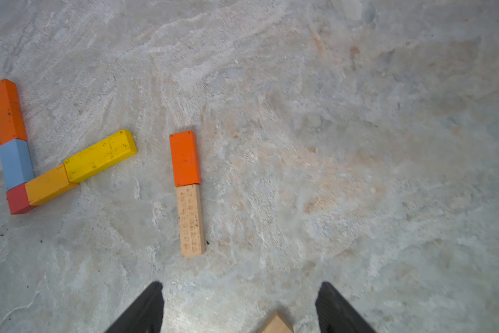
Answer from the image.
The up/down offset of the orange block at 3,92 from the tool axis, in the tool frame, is 4.4 cm up.
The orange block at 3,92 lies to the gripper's left.
